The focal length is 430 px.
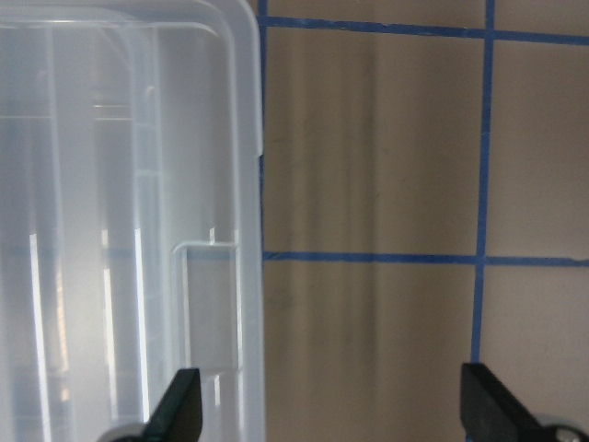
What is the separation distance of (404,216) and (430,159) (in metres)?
0.068

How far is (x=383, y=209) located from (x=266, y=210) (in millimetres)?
129

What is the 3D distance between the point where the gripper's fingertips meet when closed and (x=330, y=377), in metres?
0.352

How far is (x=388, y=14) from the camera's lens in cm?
44.6

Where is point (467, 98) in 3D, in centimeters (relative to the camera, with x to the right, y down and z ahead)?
(18.3, -13.2, 46.0)

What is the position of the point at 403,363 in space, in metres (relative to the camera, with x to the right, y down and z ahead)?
(0.122, 0.162, 0.487)

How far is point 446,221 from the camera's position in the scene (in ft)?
1.548

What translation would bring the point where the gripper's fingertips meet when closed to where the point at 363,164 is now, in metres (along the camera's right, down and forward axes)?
(0.062, -0.120, 0.308)

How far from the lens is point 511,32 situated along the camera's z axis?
452 mm

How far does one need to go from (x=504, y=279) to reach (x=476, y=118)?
18.1cm

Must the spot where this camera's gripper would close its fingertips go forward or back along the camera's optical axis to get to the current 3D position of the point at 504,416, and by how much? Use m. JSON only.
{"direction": "back", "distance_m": 0.046}

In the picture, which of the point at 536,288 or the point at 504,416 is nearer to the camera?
the point at 504,416

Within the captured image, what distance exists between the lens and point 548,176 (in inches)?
18.33

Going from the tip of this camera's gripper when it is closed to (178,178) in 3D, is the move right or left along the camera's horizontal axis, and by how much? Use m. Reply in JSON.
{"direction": "left", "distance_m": 0.125}

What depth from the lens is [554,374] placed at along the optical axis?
48.5cm

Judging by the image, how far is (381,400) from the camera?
0.491 metres

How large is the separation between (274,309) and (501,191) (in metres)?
0.281

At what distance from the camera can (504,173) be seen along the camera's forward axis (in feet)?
1.530

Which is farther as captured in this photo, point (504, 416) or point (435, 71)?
point (435, 71)

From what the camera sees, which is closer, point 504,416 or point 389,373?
point 504,416

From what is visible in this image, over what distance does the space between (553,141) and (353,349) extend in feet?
1.038

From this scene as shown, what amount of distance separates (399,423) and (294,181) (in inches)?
11.89

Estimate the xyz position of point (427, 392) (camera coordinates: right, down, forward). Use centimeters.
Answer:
(15.0, 19.7, 49.0)

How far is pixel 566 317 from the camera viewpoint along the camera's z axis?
0.479 metres

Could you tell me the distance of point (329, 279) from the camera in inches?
18.88
